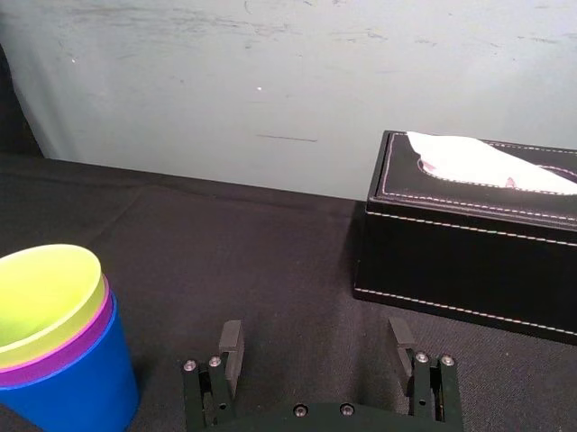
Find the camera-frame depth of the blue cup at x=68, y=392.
I'd estimate 157 mm.
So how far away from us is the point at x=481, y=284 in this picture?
Roughly 243 mm from the viewpoint.
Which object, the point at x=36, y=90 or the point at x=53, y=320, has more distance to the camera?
The point at x=36, y=90 is further away.
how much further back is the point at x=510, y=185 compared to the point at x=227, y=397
Around 105 mm deeper.
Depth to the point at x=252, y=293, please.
It's about 293 mm away.
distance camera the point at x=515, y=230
Roughly 213 mm.
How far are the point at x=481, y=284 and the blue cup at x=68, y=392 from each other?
Close to 248 mm.
